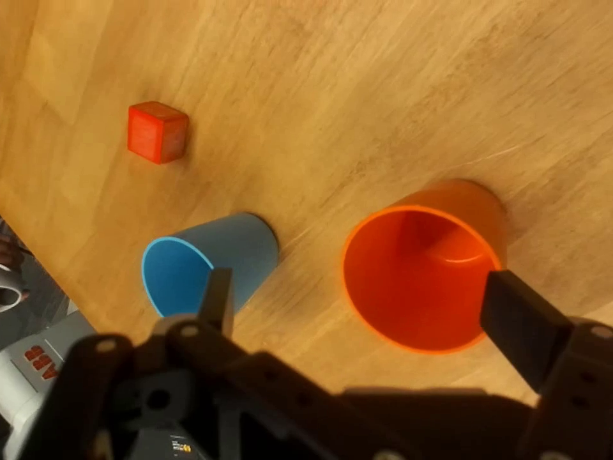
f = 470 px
<question>Pick the nearer of the red block at (157,132) and the orange cup at (414,281).</question>
<answer>orange cup</answer>
<question>how far away is the blue cup at (251,249) from the camera in this shot
(in meters) Round it. Leave out the unit.</question>
<answer>0.33</answer>
<question>Please tell me whether the surface at (519,155) or the surface at (165,308) is farther from the camera.</question>
<answer>surface at (165,308)</answer>
